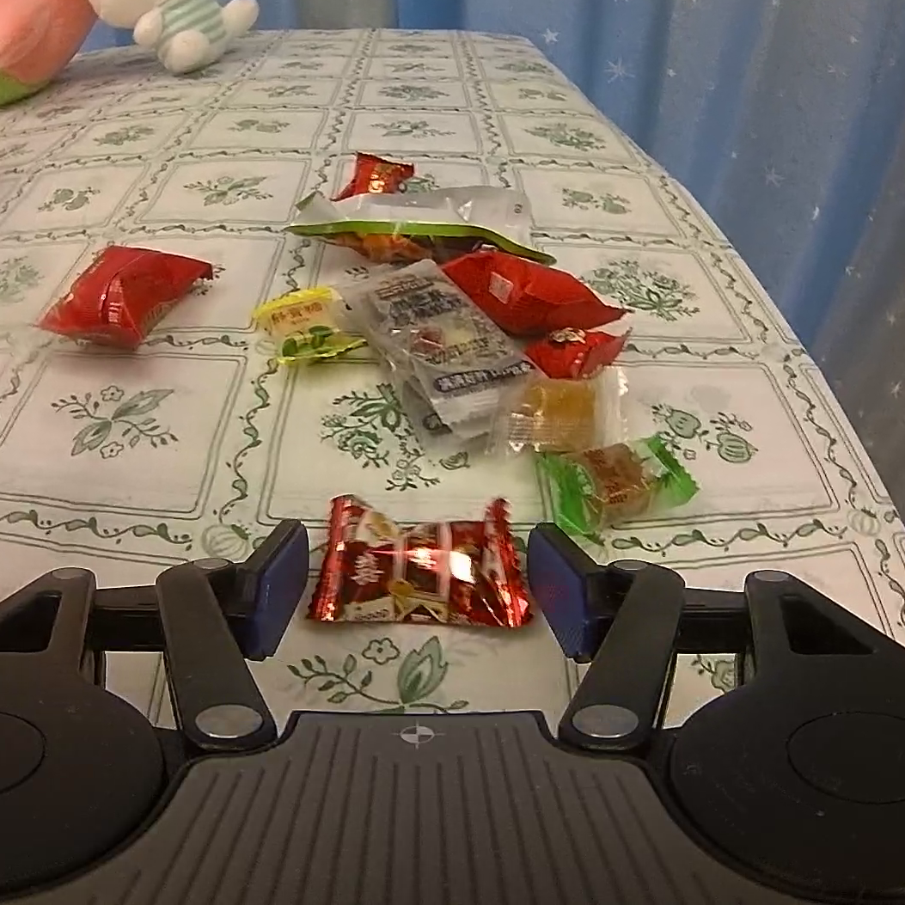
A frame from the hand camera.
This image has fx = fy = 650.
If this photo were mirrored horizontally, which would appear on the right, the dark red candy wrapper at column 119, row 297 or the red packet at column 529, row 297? the dark red candy wrapper
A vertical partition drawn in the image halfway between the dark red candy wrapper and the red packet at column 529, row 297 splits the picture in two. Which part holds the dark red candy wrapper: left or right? left
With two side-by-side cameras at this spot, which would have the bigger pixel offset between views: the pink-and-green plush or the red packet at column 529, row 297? the red packet
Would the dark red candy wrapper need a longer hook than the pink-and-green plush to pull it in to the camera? no
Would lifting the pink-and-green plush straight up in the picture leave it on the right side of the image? no
